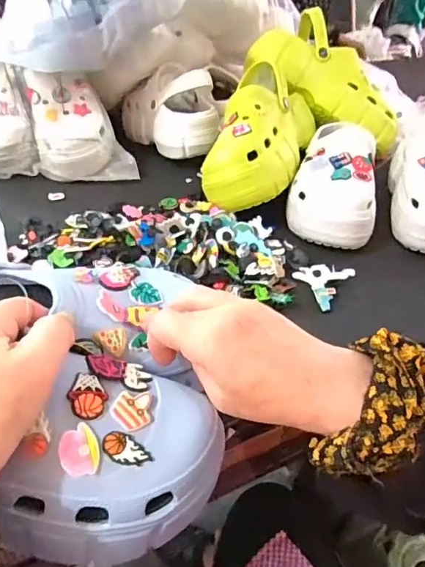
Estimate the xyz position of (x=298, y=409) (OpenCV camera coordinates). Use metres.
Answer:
(0.049, 0.071, 0.269)

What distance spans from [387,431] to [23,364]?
0.196m

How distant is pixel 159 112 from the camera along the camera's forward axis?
76.3 cm

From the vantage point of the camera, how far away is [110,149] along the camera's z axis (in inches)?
28.60

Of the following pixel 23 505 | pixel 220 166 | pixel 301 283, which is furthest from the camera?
pixel 220 166

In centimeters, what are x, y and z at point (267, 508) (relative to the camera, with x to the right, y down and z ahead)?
(11.3, 46.0, 97.4)

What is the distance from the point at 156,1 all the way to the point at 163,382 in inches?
20.74

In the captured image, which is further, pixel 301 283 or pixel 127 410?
pixel 301 283

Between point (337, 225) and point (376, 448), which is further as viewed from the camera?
point (337, 225)

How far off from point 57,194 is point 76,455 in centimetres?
49.2

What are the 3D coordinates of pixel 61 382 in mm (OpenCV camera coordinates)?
(-90, 59, 289)

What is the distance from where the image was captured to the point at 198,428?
0.304 metres

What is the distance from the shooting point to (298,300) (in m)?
0.529

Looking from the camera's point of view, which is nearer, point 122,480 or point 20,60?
point 122,480

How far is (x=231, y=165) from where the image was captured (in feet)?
1.943

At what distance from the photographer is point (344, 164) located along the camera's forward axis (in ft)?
1.970

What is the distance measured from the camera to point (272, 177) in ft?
1.972

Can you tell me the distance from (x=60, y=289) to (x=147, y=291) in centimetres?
6.8

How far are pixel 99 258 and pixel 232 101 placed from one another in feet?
0.915

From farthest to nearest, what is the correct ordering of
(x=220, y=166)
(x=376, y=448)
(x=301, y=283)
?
(x=220, y=166) → (x=301, y=283) → (x=376, y=448)

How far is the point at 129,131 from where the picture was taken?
86.1 cm

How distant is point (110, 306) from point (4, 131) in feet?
1.535

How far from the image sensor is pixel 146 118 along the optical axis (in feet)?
2.661
